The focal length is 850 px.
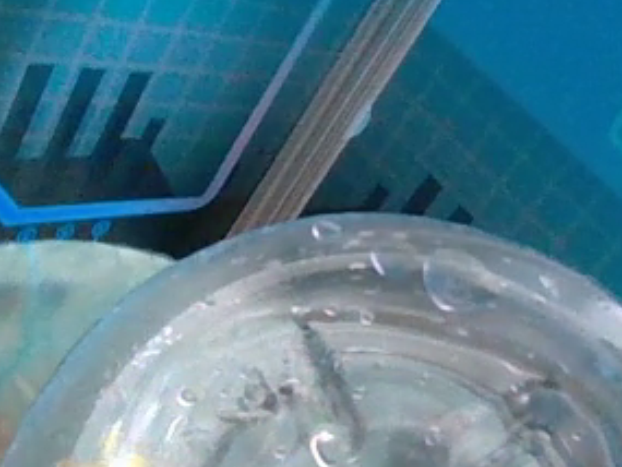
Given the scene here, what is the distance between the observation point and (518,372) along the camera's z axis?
0.244 ft

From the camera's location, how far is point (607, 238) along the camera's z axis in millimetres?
683

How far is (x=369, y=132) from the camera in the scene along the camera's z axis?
830mm

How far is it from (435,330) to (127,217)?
0.733 metres

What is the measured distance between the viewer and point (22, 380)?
492mm

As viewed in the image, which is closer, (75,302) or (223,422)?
(223,422)

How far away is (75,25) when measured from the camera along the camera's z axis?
589mm

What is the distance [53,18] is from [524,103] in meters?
0.385

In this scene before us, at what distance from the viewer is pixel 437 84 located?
774 mm

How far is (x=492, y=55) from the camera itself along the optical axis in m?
0.733

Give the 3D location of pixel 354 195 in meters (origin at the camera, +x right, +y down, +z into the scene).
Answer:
(0.045, -0.039, 0.852)

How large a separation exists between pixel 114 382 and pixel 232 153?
0.751 meters

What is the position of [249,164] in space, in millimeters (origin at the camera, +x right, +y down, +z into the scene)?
(-59, -68, 846)

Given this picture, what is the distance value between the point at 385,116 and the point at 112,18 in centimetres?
30.1

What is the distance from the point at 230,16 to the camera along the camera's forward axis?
675mm

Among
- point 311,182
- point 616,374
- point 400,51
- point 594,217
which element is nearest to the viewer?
point 616,374

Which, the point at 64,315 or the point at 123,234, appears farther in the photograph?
the point at 123,234

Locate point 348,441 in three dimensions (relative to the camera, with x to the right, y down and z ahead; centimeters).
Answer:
(0.3, 1.8, 7.3)

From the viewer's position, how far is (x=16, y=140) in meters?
0.634

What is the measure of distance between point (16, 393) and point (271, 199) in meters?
0.428

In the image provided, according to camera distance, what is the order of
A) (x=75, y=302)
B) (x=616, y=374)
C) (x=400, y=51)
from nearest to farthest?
(x=616, y=374)
(x=75, y=302)
(x=400, y=51)

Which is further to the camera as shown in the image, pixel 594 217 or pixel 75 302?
pixel 594 217
